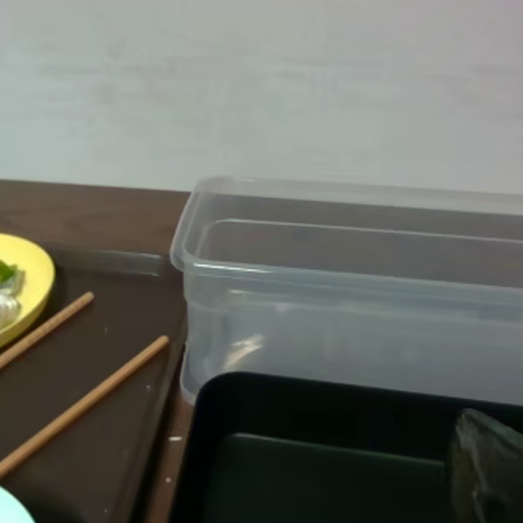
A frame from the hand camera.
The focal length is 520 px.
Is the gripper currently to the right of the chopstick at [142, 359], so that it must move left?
Yes.
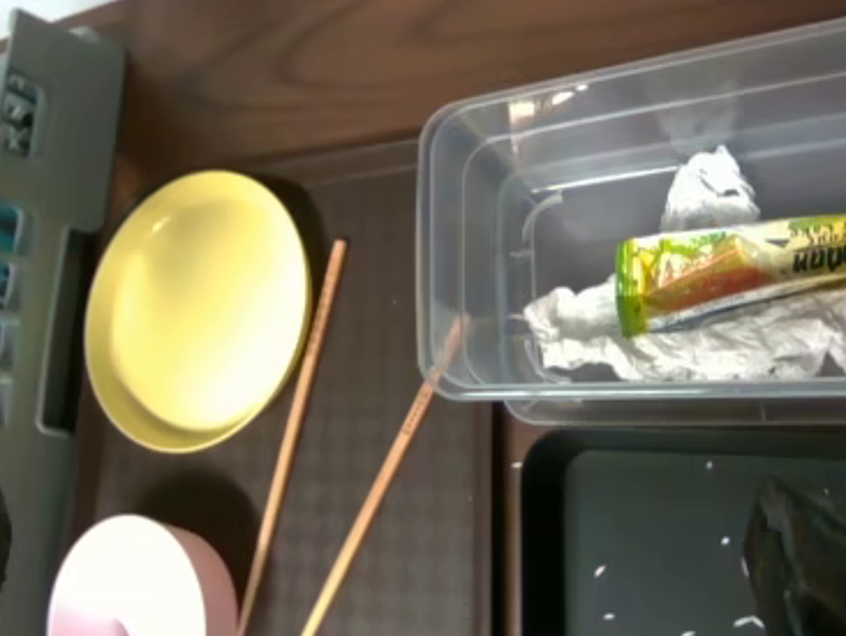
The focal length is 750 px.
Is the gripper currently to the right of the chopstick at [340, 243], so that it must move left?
Yes.
